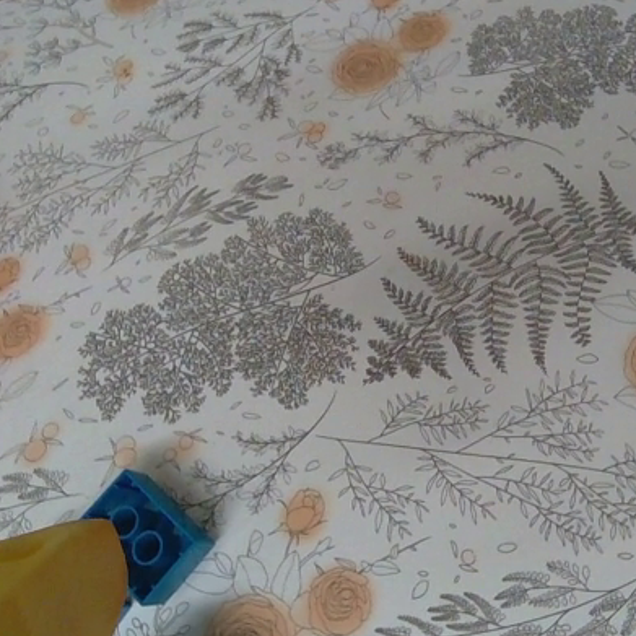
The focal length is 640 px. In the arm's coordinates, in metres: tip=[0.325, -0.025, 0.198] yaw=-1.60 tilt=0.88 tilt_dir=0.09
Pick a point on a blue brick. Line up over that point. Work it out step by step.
Blue brick: at (143, 531)
Where the gripper would land: (479, 581)
Gap right in the image ~ -0.138 m
Gap up in the image ~ 0.020 m
Image right, in the arm's axes = (cos(yaw), sin(yaw)) = (cos(-1.60), sin(-1.60)) = (-0.029, -1.000)
Image up, in the arm's axes = (-sin(yaw), cos(yaw)) = (1.000, -0.029)
Move = gap right * image right + gap up * image up = -0.138 * (-0.029, -1.000) + 0.020 * (1.000, -0.029) = (0.024, 0.137) m
New position = tip + move = (0.325, -0.025) + (0.024, 0.137) = (0.349, 0.112) m
Distance to move = sqrt(0.024**2 + 0.137**2) = 0.139 m
Already lined up (within 0.02 m)? 0.139 >= 0.02, so no
